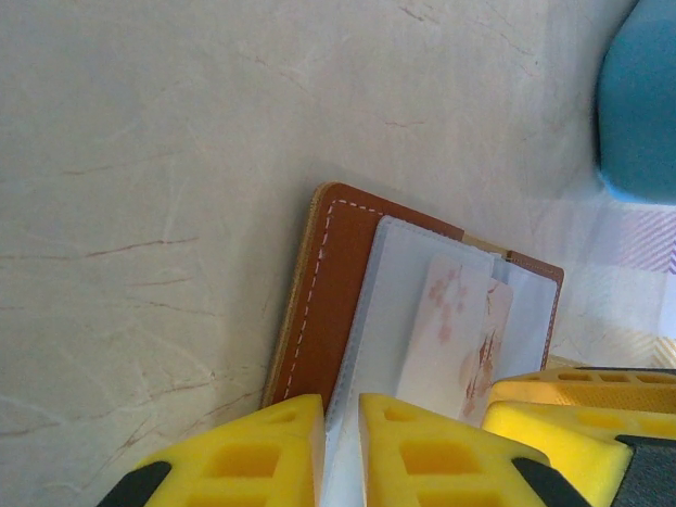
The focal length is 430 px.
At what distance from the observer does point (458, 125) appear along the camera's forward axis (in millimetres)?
128

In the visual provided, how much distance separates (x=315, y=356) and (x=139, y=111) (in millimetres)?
55

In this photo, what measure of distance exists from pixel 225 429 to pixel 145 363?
0.02m

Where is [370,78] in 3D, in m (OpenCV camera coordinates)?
(0.007, -0.040, 0.098)

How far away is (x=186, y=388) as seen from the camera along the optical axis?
0.244 feet

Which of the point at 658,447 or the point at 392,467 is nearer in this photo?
the point at 392,467

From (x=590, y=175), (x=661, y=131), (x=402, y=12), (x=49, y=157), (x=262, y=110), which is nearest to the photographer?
(x=49, y=157)

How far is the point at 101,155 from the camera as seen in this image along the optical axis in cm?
6.0

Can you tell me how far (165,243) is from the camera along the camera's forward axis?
2.69 inches

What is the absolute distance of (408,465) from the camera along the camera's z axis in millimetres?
70

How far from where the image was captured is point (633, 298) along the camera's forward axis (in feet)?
1.26

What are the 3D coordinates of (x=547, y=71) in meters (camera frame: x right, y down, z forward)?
(0.085, -0.074, 0.172)

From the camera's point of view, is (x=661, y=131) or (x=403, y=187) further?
(x=661, y=131)

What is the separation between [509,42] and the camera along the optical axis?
0.14m

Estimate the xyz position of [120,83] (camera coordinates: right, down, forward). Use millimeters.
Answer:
(-31, -24, 61)

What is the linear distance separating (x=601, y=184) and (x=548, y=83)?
4.38 inches

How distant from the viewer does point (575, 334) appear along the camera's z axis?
0.26 m

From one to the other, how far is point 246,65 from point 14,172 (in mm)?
40

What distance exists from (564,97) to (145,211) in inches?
7.56

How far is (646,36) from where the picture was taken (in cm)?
20.3

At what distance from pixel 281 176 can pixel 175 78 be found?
2.6 cm

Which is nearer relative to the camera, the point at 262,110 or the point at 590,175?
the point at 262,110

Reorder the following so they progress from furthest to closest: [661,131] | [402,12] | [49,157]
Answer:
1. [661,131]
2. [402,12]
3. [49,157]
